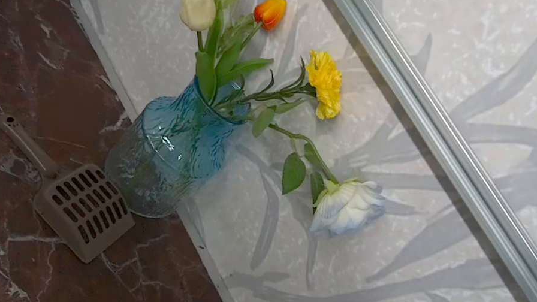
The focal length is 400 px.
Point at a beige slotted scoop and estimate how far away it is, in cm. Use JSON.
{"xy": [78, 202], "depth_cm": 48.3}
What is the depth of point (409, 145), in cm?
47.3
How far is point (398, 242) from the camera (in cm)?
49.3
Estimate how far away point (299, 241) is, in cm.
56.1
